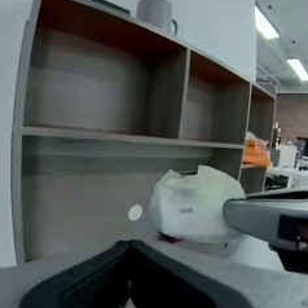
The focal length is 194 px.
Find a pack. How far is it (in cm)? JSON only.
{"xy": [190, 203], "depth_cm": 18.1}
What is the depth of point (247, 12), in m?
0.77
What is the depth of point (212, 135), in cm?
69.2
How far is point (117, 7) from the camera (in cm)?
29.9
